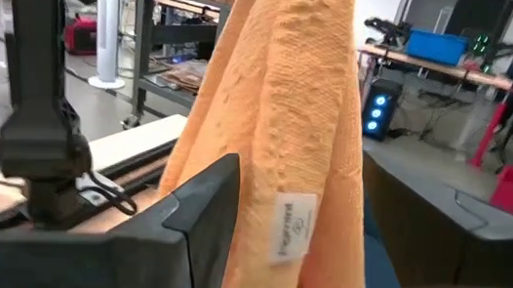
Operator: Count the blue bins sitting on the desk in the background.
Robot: There is one blue bin on the desk.
Operator: Is the gap between the fingertips and the small white sewn label @ <293, 228> smaller than 0.011 metres?
Robot: no
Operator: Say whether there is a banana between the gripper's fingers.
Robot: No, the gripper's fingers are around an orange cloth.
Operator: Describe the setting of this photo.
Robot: It looks like a cluttered indoor workshop or lab with desks and equipment.
